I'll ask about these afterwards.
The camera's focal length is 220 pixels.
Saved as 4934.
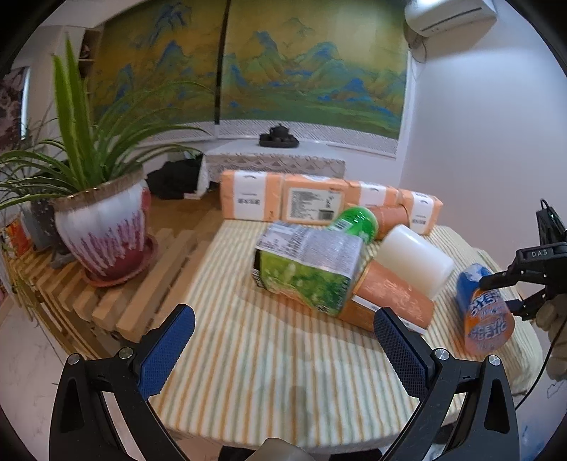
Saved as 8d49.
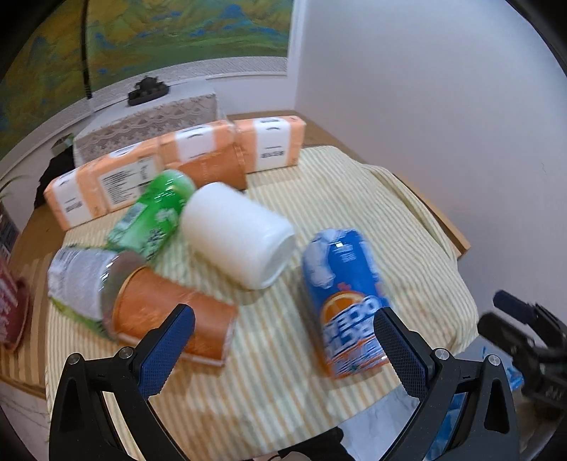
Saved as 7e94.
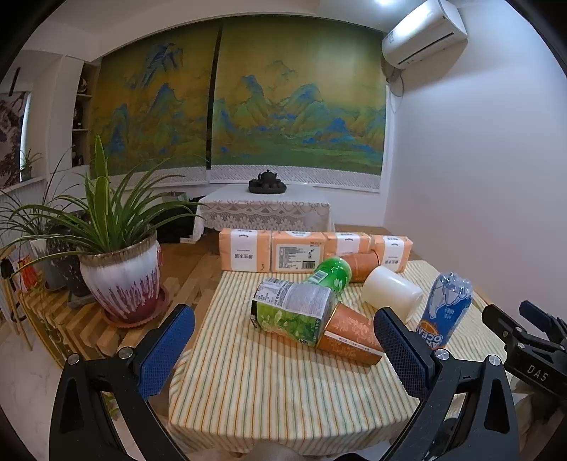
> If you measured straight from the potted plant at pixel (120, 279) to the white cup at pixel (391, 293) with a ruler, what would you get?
about 423 millimeters
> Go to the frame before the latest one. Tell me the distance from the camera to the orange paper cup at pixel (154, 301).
about 128 millimeters
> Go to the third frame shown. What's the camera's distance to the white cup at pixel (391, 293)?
about 322 millimeters
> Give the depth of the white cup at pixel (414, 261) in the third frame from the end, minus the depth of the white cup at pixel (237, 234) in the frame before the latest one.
56 millimeters
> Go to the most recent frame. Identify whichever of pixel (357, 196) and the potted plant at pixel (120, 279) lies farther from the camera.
pixel (357, 196)
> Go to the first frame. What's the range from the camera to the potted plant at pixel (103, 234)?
about 194 millimeters
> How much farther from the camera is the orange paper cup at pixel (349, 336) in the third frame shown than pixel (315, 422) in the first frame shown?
114 millimeters
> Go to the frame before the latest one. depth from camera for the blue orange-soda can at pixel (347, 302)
about 149 millimeters
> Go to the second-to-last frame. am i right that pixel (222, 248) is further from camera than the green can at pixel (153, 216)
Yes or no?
no
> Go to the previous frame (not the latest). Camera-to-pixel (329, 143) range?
about 1178 millimeters
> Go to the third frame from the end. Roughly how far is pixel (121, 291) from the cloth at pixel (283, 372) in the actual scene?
about 251 millimeters
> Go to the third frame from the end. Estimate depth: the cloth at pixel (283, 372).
about 166 millimeters
